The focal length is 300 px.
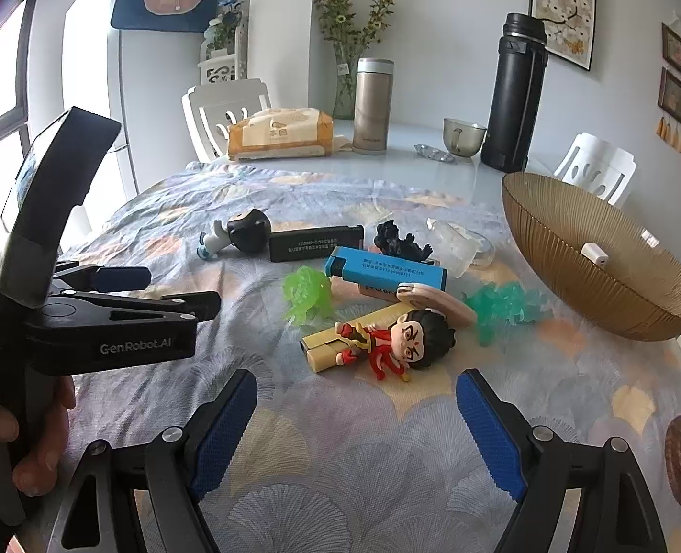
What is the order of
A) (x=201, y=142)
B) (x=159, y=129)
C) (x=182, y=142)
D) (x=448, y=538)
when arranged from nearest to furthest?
(x=448, y=538) < (x=201, y=142) < (x=159, y=129) < (x=182, y=142)

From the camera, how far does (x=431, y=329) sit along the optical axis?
0.509ft

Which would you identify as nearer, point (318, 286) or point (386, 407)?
point (386, 407)

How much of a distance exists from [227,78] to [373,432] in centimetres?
123.3

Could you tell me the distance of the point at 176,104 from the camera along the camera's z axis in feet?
2.93

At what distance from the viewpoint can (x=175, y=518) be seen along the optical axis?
0.04 meters

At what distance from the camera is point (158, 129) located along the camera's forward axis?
33.95 inches

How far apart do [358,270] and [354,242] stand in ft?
0.21

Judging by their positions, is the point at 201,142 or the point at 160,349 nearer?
the point at 160,349

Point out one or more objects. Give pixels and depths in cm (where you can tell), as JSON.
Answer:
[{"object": "gold bowl", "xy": [591, 260]}, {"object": "yellow box", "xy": [322, 359], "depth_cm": 16.0}]

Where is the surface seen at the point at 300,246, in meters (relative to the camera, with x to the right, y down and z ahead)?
(-0.034, -0.025, 0.244)

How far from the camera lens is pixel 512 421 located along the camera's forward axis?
72 mm

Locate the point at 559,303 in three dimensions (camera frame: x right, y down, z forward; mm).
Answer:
(199, 22, 215)

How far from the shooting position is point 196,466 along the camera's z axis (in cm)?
5.9

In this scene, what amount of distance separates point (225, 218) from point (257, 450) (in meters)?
0.25

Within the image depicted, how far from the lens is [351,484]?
4.41 inches

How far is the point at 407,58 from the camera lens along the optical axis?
800 millimetres

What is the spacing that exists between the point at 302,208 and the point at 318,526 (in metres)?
0.30
